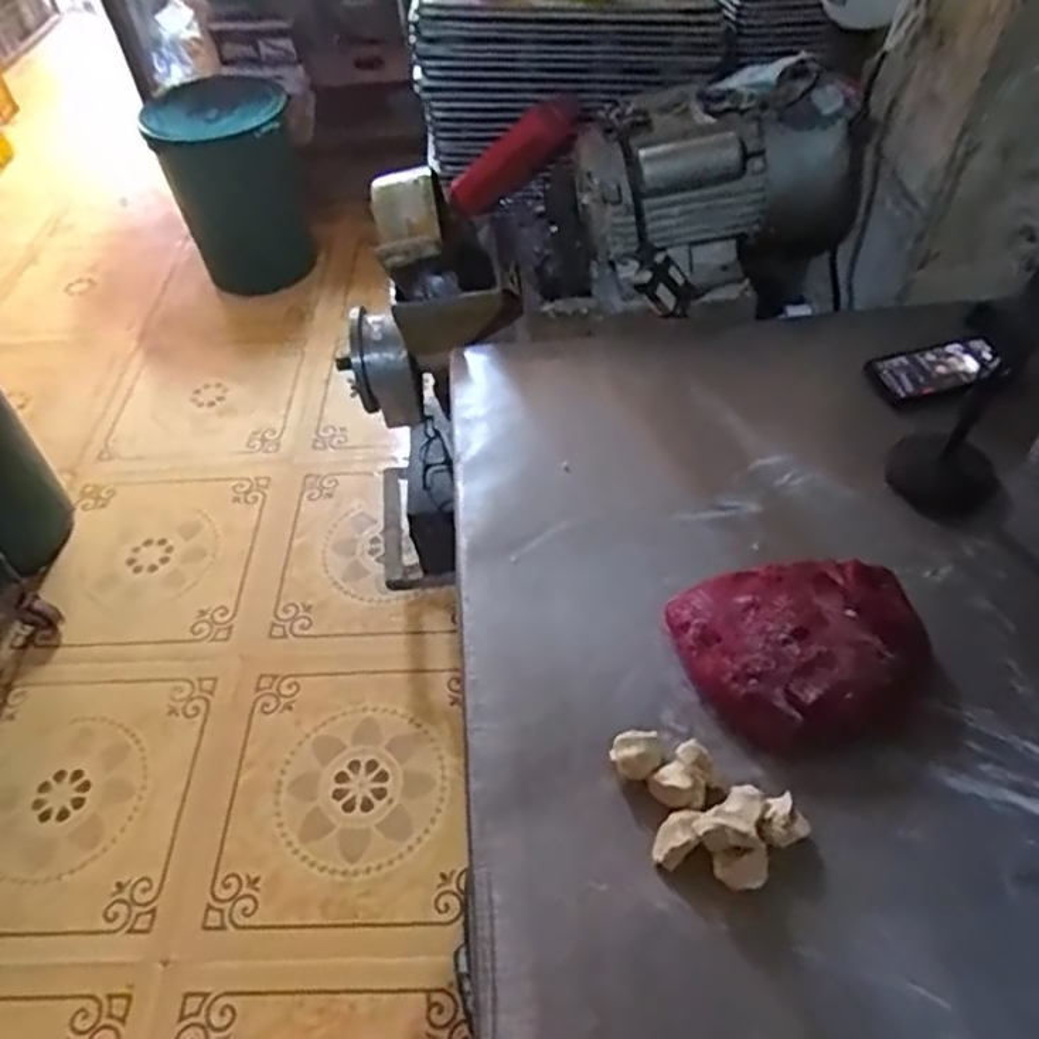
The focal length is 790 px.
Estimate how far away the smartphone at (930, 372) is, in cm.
99.5
